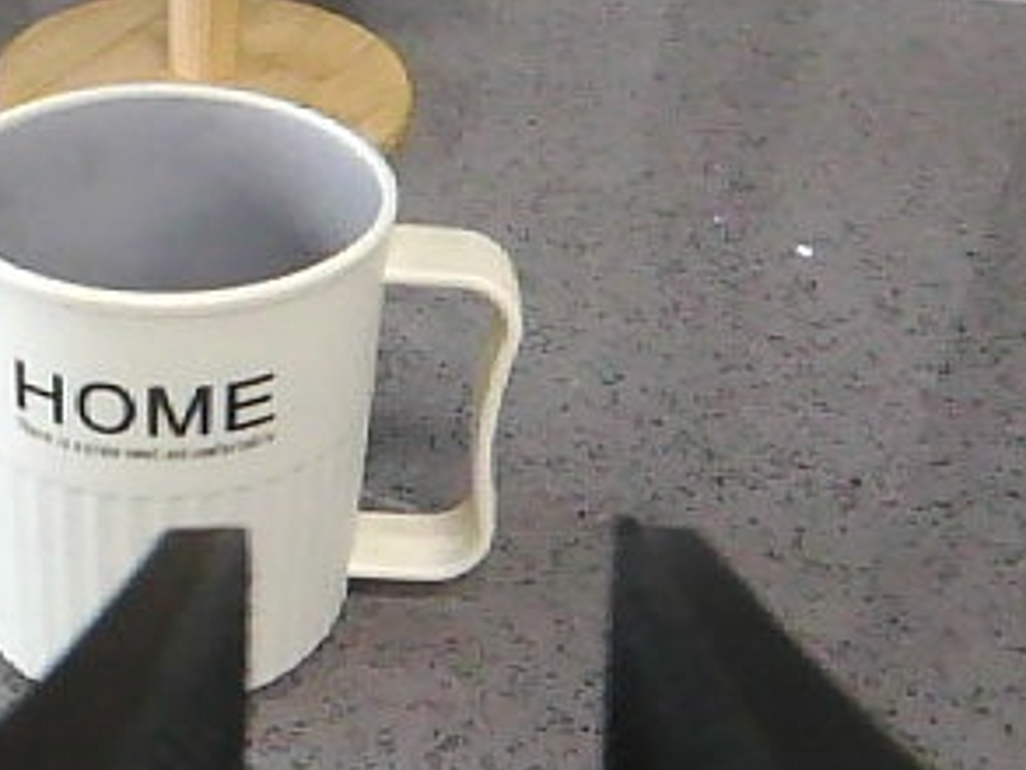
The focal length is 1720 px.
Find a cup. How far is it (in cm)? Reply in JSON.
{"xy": [166, 257], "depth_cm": 36.1}
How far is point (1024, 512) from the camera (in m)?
0.405
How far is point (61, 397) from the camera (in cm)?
29.0
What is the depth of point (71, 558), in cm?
31.0
